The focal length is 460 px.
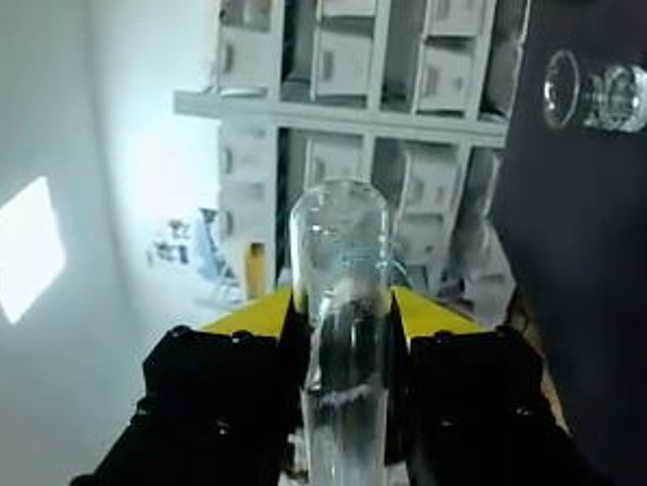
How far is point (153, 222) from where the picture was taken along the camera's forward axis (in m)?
2.943

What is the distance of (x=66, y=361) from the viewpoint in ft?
8.817

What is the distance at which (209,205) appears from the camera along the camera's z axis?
279.0 cm

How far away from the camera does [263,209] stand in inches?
85.83

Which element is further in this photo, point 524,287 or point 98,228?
point 98,228

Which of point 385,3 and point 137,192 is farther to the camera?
point 137,192

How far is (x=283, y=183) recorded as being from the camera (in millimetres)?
2229

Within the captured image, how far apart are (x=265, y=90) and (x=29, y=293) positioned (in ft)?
5.610

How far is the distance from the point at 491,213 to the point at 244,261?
5.910ft

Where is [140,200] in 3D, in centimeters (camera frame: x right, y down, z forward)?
(-120.9, -23.2, 286.0)

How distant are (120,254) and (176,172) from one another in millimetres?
935

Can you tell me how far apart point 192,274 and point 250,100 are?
65.44 inches

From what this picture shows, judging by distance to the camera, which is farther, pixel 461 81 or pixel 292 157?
pixel 292 157

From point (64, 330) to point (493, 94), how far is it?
289.1 centimetres

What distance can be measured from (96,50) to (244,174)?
1270 millimetres

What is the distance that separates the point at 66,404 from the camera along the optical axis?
269.6cm

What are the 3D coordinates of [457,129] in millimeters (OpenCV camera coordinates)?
(563, -466, 1828)

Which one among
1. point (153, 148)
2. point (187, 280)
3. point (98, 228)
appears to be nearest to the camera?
point (153, 148)

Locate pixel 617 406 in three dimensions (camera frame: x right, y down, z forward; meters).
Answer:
(0.247, 0.162, 0.325)

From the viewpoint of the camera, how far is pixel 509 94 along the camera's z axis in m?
1.902

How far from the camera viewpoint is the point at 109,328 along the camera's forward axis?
3262mm

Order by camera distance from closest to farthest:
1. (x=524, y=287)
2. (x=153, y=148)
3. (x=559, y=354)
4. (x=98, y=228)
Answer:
(x=559, y=354)
(x=524, y=287)
(x=153, y=148)
(x=98, y=228)

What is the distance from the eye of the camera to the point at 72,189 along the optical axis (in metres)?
2.532
